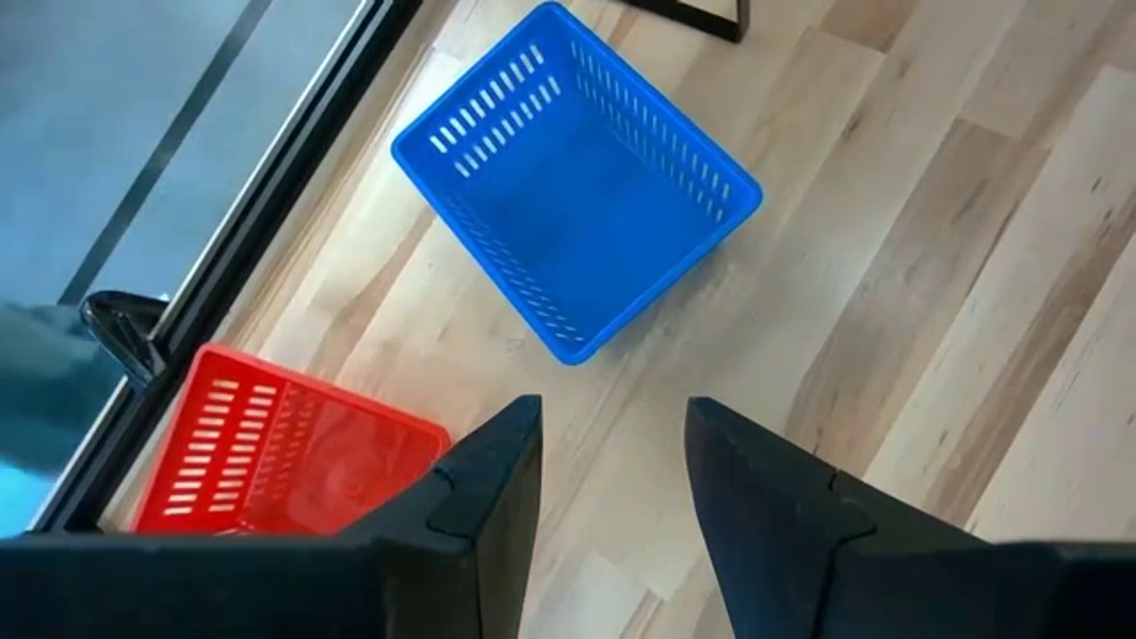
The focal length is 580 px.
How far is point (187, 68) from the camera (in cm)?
159.1
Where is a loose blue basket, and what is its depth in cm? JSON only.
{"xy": [574, 178], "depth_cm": 32.6}
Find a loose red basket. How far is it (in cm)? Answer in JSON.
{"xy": [284, 453], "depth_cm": 34.0}
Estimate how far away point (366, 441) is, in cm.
32.9
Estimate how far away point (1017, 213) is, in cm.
26.9
